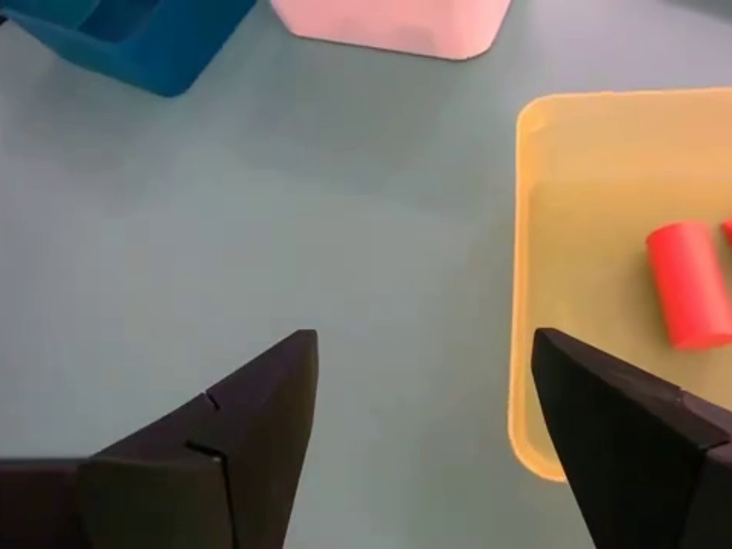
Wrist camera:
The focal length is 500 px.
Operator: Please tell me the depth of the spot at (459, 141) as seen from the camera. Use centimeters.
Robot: I'd estimate 33.6 centimeters.
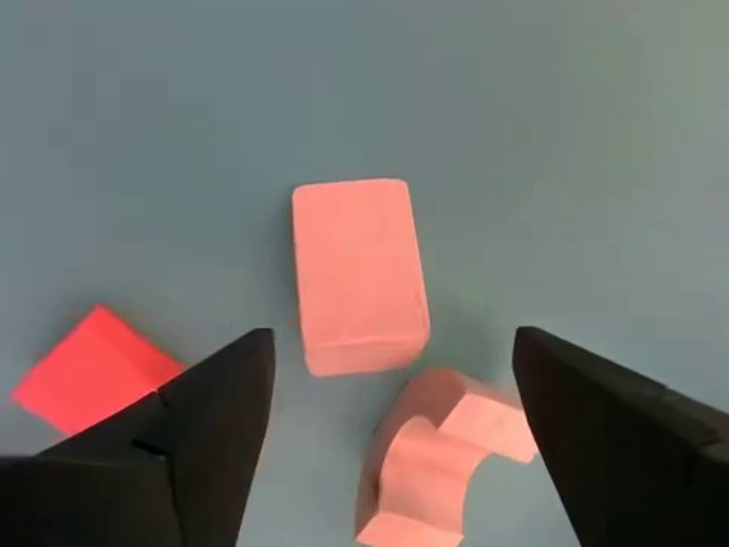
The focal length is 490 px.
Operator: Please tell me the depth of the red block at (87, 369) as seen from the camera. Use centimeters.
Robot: I'd estimate 13.1 centimeters.
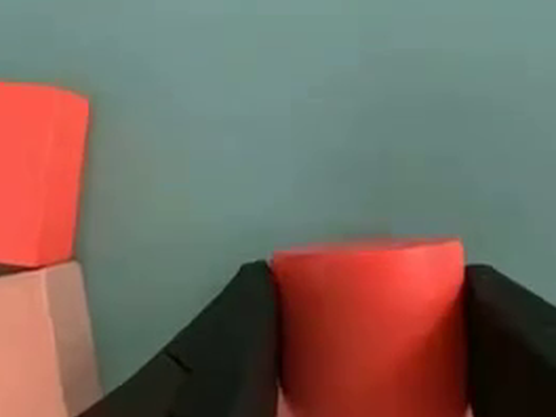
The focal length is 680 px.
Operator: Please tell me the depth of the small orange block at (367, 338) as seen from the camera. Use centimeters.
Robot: I'd estimate 9.0 centimeters.
